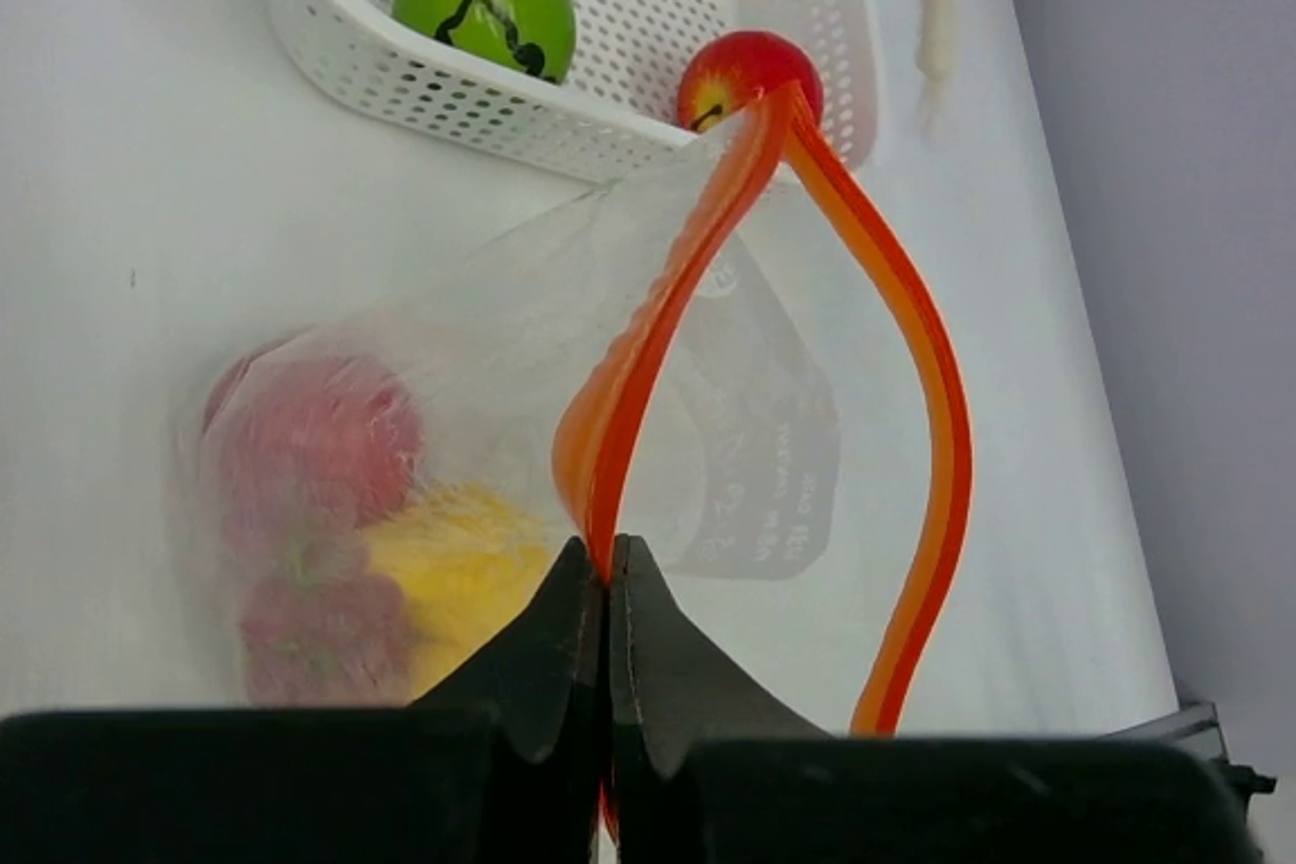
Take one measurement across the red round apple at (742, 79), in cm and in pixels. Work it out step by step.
Physical size: about 7.6 cm
Endpoints: (680, 84), (817, 74)
Size in pixels = sqrt((817 - 680)^2 + (84 - 74)^2) = 137 px
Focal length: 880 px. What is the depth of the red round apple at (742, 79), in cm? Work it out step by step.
Depth = focal length * physical size / size in pixels = 880 * 7.6 / 137 = 48.8 cm
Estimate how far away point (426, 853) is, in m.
0.032
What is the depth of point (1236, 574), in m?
0.708
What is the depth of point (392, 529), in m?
0.321
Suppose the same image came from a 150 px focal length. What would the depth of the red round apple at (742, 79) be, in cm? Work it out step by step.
Depth = focal length * physical size / size in pixels = 150 * 7.6 / 137 = 8.3 cm
